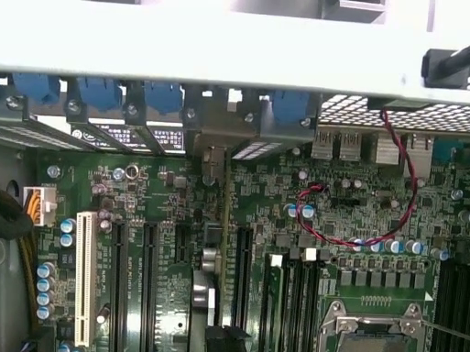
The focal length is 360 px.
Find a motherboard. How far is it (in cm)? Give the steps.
Pixel: (347, 309)
Edges: (49, 263), (440, 277)
Apparent span = sqrt((440 - 49)^2 + (277 - 263)^2) = 391 px
True span: about 26.8 cm
Distance from the camera = focal length * true span / apparent span = 360 * 26.8 / 391 = 24.7 cm
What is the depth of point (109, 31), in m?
0.08
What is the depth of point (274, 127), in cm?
12.8
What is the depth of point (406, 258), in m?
0.25
